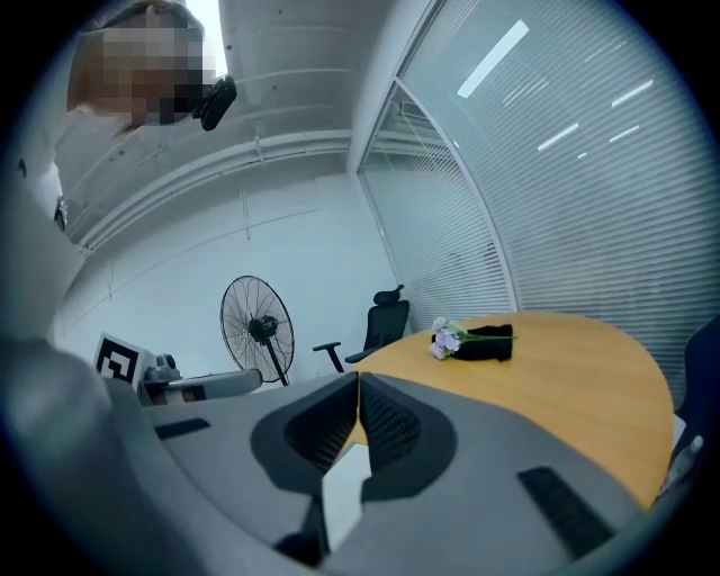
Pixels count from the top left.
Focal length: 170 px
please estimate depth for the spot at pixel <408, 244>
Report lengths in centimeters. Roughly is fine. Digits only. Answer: 138
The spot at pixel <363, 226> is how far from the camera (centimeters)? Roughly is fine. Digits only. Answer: 192
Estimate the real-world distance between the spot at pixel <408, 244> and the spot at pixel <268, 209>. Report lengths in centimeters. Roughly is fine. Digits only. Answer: 163
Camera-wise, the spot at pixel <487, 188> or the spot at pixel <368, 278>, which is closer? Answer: spot at pixel <487, 188>
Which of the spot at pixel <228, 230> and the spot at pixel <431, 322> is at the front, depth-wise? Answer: spot at pixel <431, 322>
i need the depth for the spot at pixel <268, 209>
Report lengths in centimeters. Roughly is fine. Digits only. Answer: 172
